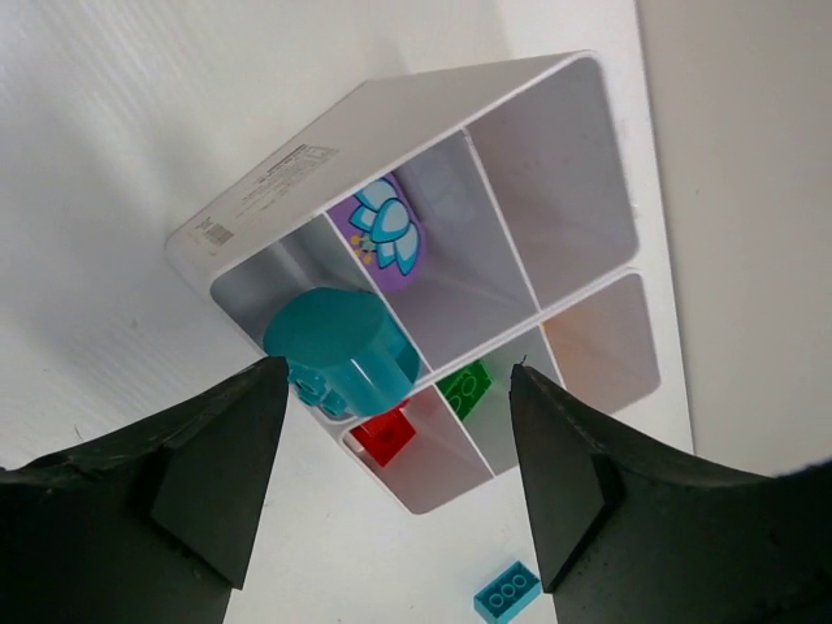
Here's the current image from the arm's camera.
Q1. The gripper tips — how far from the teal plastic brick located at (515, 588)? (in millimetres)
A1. Around 444 mm.

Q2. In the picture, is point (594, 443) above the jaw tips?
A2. No.

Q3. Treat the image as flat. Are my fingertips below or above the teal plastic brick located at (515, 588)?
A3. Above.

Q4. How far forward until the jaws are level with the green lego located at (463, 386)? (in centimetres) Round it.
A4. Around 9 cm.

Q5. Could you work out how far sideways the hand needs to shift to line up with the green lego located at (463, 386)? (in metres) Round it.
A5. 0.03 m right.

